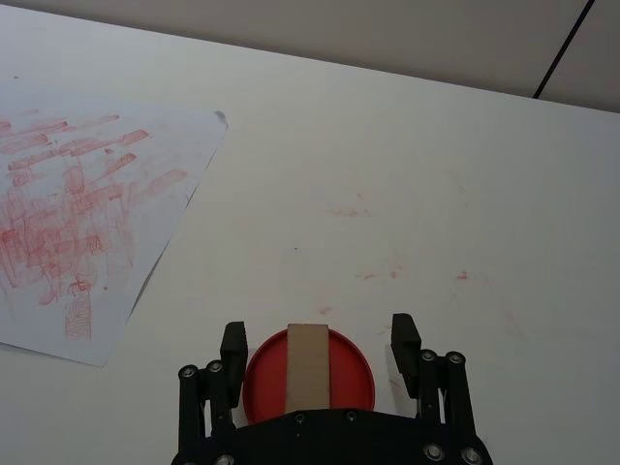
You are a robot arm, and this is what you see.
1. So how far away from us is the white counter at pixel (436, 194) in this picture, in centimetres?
Somewhere near 28.2 cm.
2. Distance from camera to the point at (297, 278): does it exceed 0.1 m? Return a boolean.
True
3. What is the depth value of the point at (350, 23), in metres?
The depth is 0.375 m.
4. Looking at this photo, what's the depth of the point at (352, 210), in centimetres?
Looks like 26.7 cm.
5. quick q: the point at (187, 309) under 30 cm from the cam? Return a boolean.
True
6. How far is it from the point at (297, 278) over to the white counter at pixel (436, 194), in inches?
Straight line: 5.0 in.
